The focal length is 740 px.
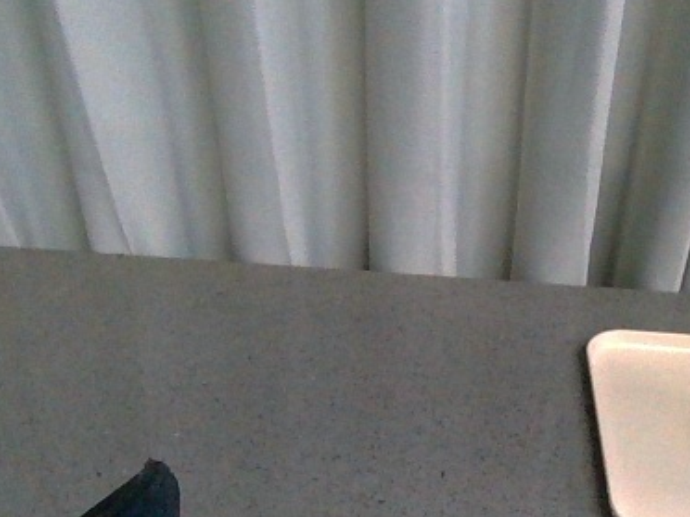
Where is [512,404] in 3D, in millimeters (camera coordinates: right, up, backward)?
(118, -103, -507)

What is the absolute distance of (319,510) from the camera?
16.45 inches

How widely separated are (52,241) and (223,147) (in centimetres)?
22.1

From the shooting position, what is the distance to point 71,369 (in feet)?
1.852

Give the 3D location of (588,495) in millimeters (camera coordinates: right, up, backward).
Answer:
(145, -141, -419)

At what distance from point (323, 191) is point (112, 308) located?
0.214m

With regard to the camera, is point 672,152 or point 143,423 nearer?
point 143,423

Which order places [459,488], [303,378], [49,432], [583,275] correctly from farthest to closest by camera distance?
[583,275], [303,378], [49,432], [459,488]

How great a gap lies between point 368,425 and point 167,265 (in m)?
0.326

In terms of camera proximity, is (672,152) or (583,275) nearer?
(672,152)

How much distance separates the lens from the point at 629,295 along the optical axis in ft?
2.161

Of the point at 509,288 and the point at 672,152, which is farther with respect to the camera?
the point at 509,288

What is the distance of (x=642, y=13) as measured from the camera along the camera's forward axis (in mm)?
567

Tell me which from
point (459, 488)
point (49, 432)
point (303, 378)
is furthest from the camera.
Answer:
point (303, 378)

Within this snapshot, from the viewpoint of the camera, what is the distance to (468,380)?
536 millimetres

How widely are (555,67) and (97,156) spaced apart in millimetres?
392

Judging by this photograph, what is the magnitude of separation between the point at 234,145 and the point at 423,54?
18.2cm

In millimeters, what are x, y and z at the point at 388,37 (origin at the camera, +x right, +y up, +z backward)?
(35, 168, -587)

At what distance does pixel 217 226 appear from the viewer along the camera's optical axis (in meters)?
0.732

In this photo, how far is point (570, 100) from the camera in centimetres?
58.3

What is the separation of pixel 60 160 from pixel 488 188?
1.279ft

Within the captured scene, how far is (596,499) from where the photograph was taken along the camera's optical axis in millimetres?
417

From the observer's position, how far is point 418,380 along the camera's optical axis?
538mm
